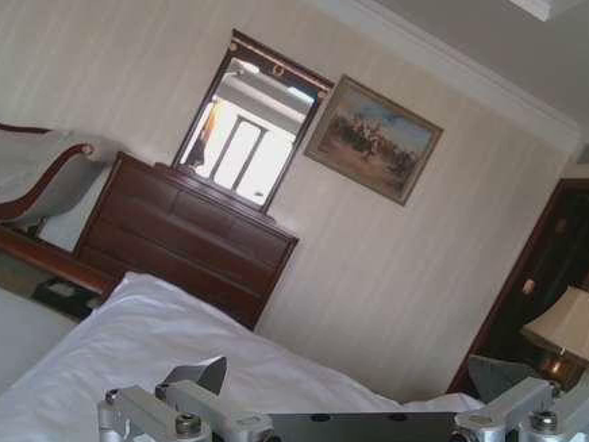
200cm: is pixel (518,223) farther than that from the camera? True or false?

True

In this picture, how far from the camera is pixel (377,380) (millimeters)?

3638

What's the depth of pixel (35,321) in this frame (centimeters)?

144.7

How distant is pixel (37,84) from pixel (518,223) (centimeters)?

324.3

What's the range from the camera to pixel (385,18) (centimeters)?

344.0

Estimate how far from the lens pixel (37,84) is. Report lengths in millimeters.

3332

